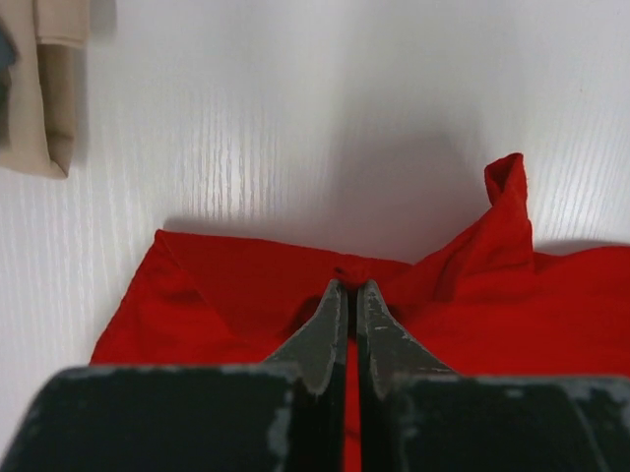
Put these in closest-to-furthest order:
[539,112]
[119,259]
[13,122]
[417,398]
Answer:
[417,398]
[13,122]
[539,112]
[119,259]

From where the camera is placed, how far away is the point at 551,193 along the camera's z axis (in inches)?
8.80

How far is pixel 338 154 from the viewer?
0.220m

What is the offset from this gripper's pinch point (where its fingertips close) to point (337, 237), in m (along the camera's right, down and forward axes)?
(-0.001, -0.018, 0.085)

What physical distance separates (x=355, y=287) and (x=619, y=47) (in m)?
0.192

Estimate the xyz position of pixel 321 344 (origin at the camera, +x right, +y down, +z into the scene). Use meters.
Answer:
(0.002, 0.023, 0.089)

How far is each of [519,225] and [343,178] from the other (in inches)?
3.89

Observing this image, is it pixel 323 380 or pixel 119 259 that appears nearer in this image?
pixel 323 380

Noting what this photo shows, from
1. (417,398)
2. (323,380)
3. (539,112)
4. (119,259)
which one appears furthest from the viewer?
(119,259)

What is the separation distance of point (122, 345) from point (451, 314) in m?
0.186

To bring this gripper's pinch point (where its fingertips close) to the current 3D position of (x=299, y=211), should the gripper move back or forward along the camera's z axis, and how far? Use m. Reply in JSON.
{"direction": "forward", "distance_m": 0.081}

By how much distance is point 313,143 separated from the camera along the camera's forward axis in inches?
8.59

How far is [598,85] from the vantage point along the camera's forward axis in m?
0.206

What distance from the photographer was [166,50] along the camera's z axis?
207 millimetres

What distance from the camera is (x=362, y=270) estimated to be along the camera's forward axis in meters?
0.224

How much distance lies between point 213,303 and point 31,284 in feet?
0.316

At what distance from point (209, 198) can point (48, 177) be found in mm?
70

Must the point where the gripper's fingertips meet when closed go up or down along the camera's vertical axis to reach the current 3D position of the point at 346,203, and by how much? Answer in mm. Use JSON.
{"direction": "up", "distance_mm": 37}

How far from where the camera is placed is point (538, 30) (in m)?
0.199

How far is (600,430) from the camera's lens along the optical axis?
28mm

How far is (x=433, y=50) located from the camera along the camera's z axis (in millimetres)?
204

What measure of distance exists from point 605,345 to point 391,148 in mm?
185

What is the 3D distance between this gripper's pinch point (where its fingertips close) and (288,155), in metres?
0.097

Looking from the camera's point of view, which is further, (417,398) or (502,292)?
(502,292)

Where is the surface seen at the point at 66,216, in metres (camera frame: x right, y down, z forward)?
(-0.126, -0.010, 0.232)

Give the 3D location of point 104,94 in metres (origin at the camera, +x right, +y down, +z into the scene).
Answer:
(-0.099, -0.067, 0.214)

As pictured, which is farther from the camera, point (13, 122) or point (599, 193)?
point (599, 193)
